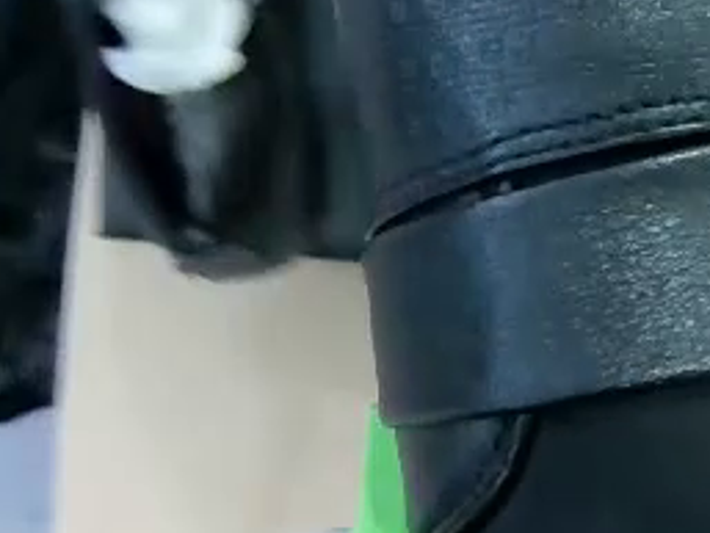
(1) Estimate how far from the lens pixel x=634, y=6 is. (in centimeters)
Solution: 8.1cm
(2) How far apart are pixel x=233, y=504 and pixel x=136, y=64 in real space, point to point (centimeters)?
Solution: 22.4cm
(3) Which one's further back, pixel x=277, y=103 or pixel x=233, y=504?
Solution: pixel x=233, y=504
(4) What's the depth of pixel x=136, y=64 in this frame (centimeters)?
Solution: 34.7cm
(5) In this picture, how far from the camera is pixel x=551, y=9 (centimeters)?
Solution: 8.4cm
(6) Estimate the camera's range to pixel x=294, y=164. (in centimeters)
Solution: 33.3cm
